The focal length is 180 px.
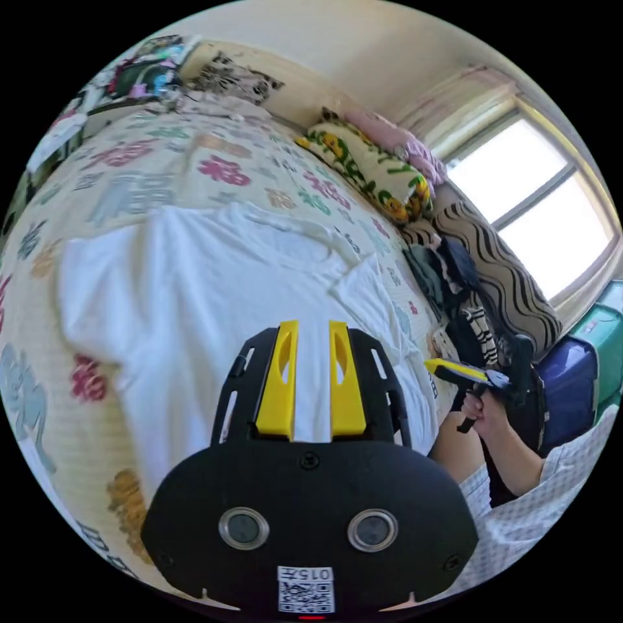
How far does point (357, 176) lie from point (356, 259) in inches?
35.27

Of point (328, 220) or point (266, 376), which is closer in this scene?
point (266, 376)

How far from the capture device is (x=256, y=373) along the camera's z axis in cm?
8.1

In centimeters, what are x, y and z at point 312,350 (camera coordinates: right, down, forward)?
(-0.1, 4.2, 24.1)

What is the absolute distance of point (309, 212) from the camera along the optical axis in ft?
1.319

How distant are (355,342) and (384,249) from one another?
24.64 inches

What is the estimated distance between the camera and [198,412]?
0.452 ft

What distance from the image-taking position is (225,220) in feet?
0.816

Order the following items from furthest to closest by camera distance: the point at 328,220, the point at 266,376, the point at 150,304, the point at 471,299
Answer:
the point at 471,299
the point at 328,220
the point at 150,304
the point at 266,376

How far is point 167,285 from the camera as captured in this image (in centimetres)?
16.3

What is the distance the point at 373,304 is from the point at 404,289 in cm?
25.4

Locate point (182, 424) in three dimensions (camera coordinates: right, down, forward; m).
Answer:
(-0.119, 0.097, 0.124)

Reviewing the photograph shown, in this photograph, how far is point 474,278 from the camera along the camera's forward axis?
0.646 meters

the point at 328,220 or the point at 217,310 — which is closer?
the point at 217,310

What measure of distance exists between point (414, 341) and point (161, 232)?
1.852ft

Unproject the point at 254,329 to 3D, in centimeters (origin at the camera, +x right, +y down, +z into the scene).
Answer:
(-6.8, 1.3, 20.6)

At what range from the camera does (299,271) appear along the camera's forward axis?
0.956 ft

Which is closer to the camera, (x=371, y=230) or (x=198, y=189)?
(x=198, y=189)

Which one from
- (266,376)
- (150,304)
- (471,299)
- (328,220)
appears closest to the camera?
(266,376)

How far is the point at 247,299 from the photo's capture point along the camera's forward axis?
0.712 feet

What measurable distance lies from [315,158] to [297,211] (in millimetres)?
789

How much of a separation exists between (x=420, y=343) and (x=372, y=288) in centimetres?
22.6

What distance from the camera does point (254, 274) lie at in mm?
238
